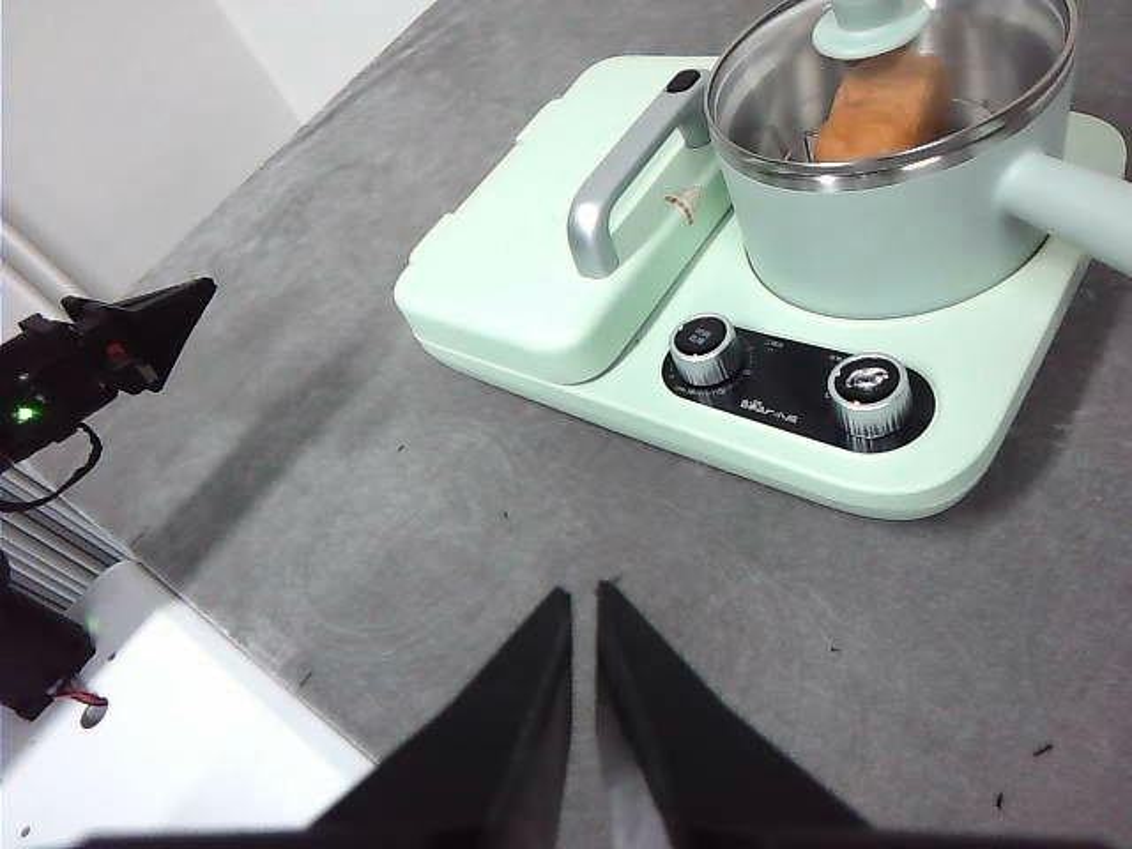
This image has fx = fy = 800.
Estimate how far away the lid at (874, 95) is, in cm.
34.4
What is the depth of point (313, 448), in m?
0.57
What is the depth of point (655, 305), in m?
0.45
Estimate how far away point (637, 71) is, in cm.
54.4
